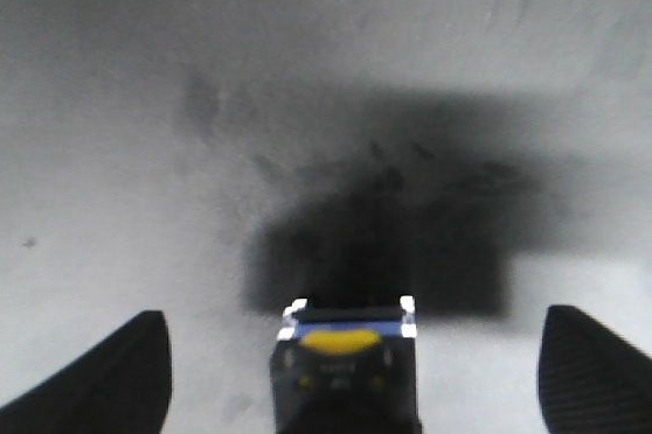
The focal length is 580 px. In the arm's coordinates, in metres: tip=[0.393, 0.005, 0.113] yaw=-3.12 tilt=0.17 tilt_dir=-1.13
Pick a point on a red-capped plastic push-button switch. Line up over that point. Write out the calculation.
Red-capped plastic push-button switch: pixel (342, 427)
Spot straight below the gripper: (358, 347)
Offset right in the picture ~ -0.002 m
Offset up in the picture ~ -0.008 m
Picture right, in the arm's axes = (cos(yaw), sin(yaw)) = (cos(-3.12), sin(-3.12)) = (-1.000, -0.022)
Picture up, in the arm's axes = (-sin(yaw), cos(yaw)) = (0.022, -1.000)
Move = offset right * picture right + offset up * picture up = -0.002 * (-1.000, -0.022) + (-0.008) * (0.022, -1.000) = (0.002, 0.008) m
New position = tip + move = (0.393, 0.005) + (0.002, 0.008) = (0.395, 0.013) m
Length of the move = sqrt(0.002**2 + 0.008**2) = 0.008 m
Lined up before the move (within 0.02 m)? 0.008 < 0.02, so yes
